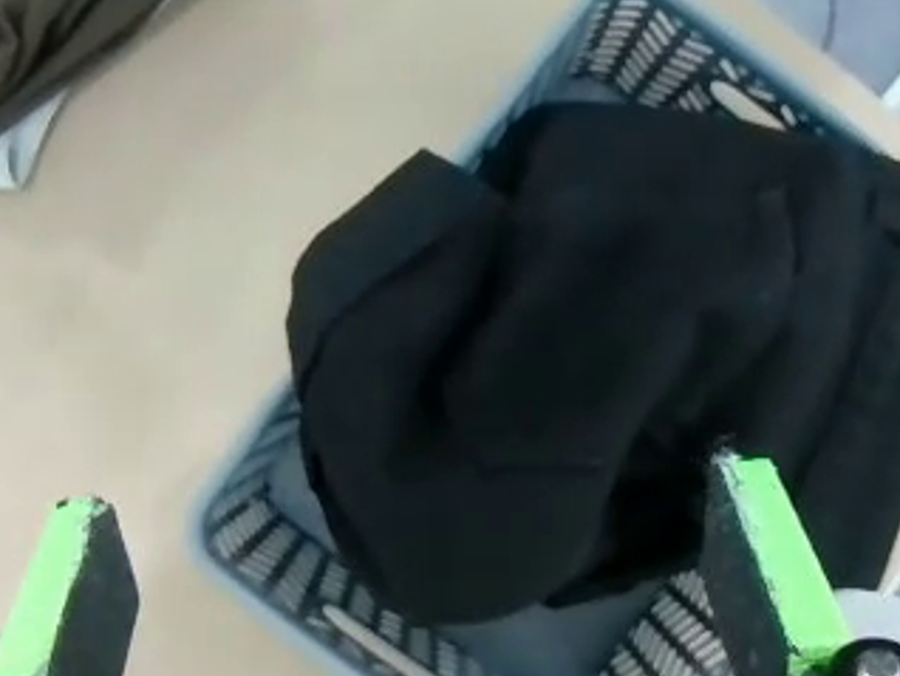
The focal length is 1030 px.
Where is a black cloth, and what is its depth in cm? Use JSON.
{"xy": [530, 343], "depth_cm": 35.7}
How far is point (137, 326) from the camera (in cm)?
51.1
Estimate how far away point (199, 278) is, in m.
0.51
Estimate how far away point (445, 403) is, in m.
0.35
